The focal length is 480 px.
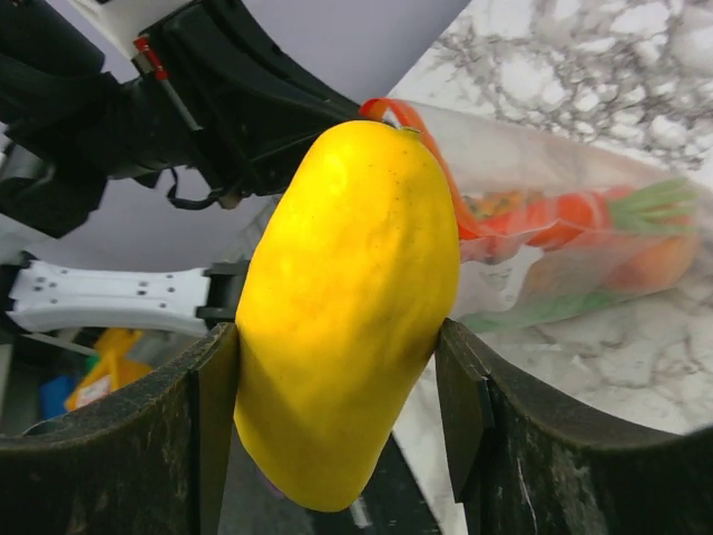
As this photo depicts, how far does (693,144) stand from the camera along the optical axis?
38.8cm

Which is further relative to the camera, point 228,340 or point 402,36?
point 402,36

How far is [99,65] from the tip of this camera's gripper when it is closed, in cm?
21.9

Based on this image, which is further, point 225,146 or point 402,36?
point 402,36

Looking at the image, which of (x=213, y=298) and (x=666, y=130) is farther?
(x=213, y=298)

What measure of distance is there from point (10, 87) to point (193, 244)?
0.57 meters

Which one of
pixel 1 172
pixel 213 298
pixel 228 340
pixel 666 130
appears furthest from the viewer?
pixel 213 298

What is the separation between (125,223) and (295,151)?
576 millimetres

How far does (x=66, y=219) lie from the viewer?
0.33 meters

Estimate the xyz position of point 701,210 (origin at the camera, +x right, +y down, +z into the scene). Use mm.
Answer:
(265, -44, 363)

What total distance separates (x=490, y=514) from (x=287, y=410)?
0.200 feet

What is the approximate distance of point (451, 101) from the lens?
610 millimetres

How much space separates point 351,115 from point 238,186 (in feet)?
0.25

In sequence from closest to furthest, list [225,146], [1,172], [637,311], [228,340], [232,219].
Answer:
[228,340] → [225,146] → [1,172] → [637,311] → [232,219]

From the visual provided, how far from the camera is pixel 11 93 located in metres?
0.24

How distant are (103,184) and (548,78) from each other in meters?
0.45

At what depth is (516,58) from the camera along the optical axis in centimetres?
56.5

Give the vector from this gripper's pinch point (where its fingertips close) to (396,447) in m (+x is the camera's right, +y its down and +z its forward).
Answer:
(0.042, 0.152, 0.307)

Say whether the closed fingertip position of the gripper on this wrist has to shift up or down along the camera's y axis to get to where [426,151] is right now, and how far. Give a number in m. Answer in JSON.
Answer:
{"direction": "up", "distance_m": 0.052}

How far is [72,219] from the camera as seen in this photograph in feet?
1.10

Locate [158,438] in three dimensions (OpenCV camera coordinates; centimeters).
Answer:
(-3.4, 2.9, 8.3)

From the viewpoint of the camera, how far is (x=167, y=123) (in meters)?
0.25

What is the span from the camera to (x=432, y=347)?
0.14 m

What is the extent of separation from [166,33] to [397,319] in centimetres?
18.0

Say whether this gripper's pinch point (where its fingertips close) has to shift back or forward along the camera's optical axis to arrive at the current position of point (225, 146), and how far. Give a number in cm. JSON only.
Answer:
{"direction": "forward", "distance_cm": 10.8}

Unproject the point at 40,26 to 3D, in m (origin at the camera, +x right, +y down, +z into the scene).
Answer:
(-0.153, -0.117, 0.235)

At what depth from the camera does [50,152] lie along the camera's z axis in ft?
0.97
